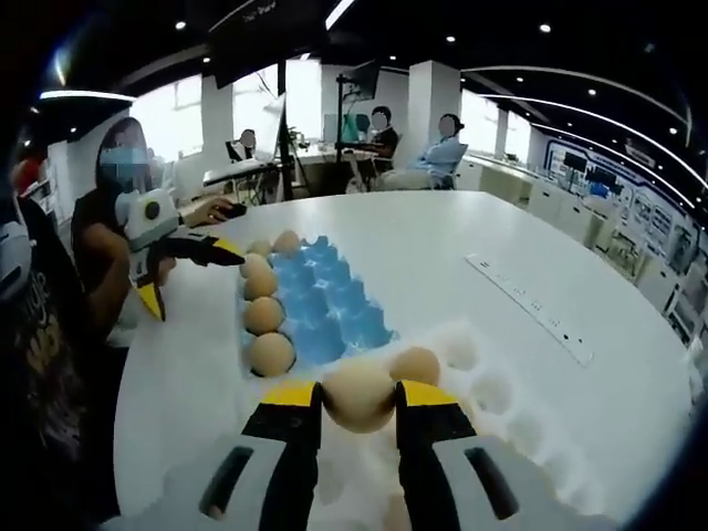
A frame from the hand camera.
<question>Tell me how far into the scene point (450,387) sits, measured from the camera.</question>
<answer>6.5 in</answer>
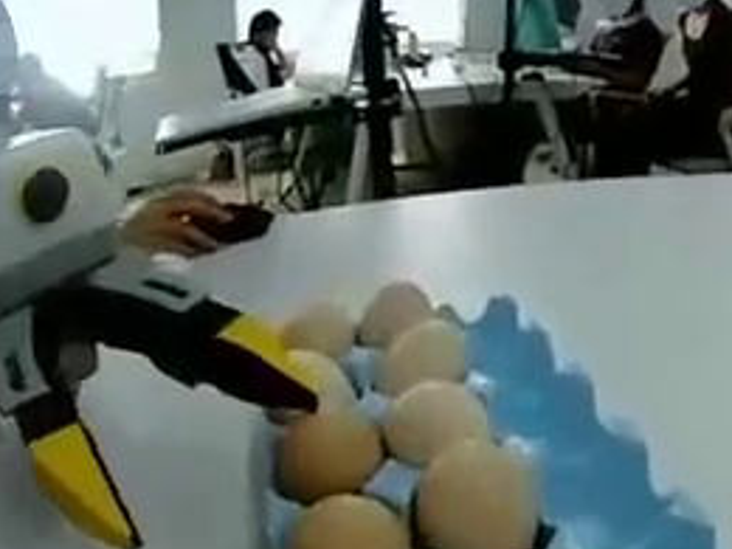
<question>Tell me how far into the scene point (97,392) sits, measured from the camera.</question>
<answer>14.4 in</answer>
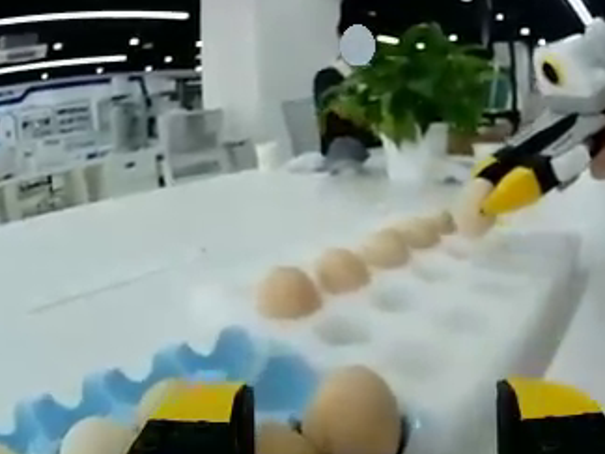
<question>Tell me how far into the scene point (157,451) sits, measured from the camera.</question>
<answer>2.9 in</answer>
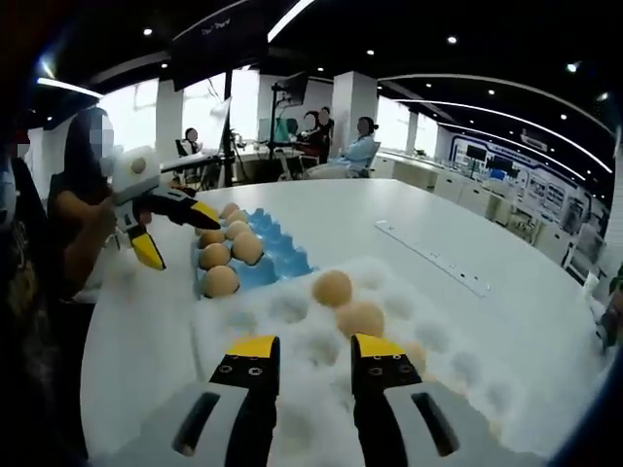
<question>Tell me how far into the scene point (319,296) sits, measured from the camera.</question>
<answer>8.0 in</answer>
